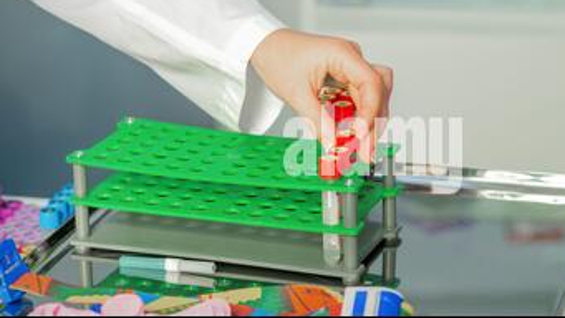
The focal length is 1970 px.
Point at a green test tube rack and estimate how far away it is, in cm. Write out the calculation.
Position in the image: (229, 187)
Opposite edges: (67, 158), (395, 214)
Apparent size = √((395 - 67)² + (214 - 158)²) = 333 px
Physical size ≈ 23.0 cm
Depth = focal length × physical size / apparent size = 1970 × 23.0 / 333 = 136.1 cm
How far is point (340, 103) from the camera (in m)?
1.323
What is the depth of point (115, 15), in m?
1.473
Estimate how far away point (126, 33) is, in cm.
147.7
